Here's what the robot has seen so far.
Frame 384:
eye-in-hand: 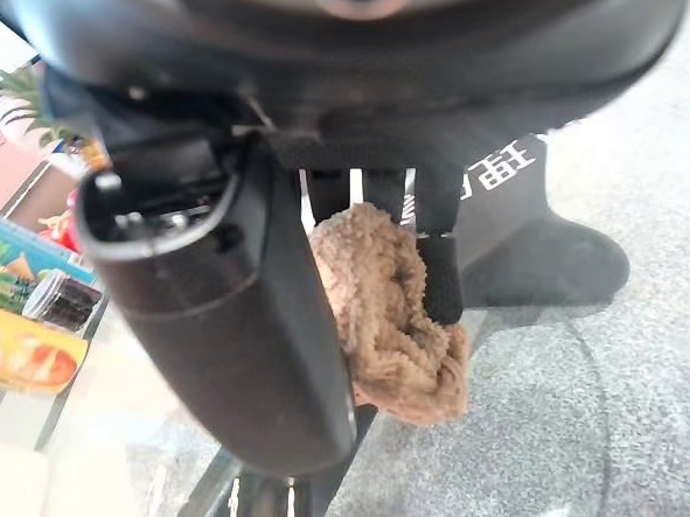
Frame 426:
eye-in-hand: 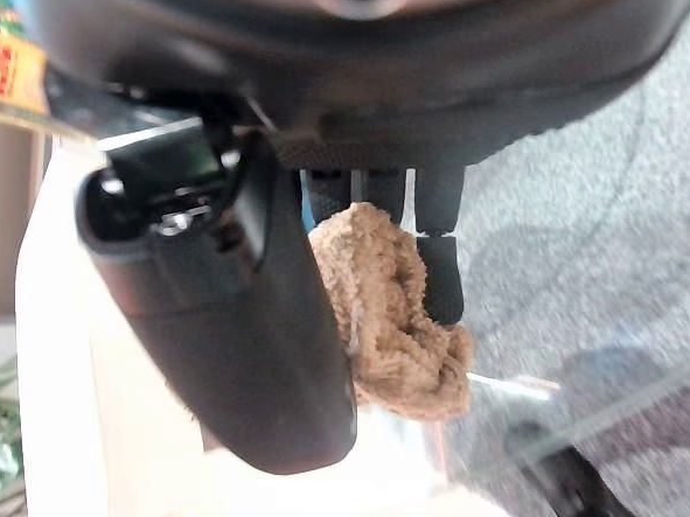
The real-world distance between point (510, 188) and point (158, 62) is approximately 50.0 cm.
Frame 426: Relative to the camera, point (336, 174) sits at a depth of 11.9 cm.
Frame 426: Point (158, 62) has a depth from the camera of 4.9 cm.
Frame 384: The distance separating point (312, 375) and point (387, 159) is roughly 5.0 cm.
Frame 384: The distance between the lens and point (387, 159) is 7.9 cm.
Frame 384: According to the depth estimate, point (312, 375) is 7.6 cm from the camera.
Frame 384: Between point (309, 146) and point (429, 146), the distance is 2.5 cm.
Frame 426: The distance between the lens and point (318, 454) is 9.0 cm.
